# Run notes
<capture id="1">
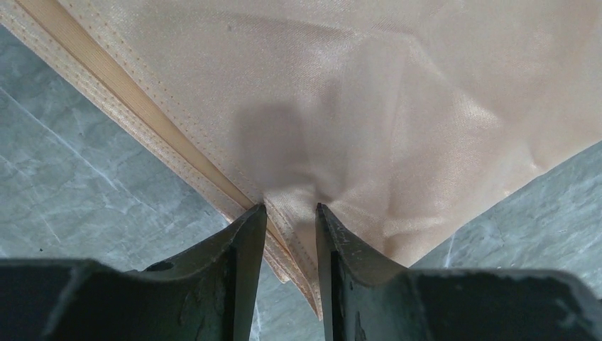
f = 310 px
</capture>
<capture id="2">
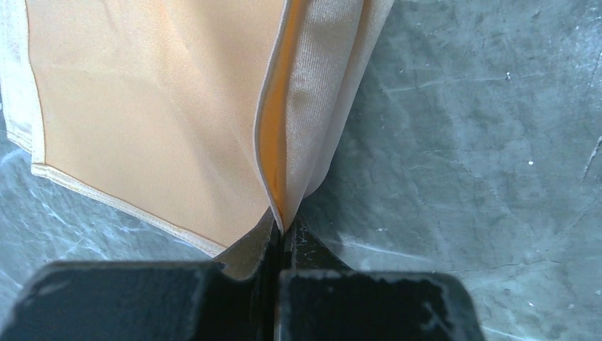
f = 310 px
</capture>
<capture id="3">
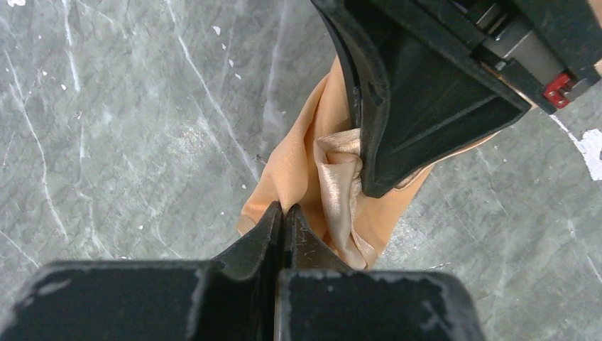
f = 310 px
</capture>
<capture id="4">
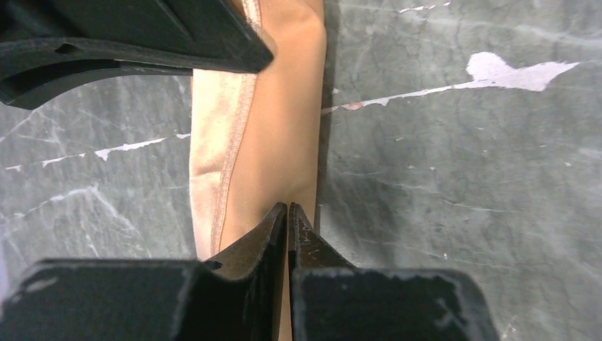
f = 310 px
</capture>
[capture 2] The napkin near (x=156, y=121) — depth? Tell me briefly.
Looks like 168 mm.

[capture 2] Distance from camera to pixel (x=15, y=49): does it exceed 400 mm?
No

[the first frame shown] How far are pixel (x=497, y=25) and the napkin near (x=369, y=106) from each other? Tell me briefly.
62 mm or so.

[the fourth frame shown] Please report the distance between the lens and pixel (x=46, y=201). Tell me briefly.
It's about 335 mm away.

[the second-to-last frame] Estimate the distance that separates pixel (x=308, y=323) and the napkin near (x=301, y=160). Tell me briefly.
Close to 115 mm.

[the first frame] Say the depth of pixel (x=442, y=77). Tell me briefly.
134 mm.

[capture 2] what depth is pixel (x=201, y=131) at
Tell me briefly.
Roughly 158 mm.

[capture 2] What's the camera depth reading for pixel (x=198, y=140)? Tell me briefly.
Approximately 160 mm.

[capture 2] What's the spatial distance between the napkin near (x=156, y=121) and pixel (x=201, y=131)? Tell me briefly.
Straight line: 30 mm.

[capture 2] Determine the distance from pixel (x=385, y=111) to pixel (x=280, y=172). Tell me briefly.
The distance is about 50 mm.

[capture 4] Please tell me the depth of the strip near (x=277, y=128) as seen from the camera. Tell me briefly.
Close to 148 mm.

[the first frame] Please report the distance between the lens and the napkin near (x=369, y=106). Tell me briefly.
Looks like 133 mm.

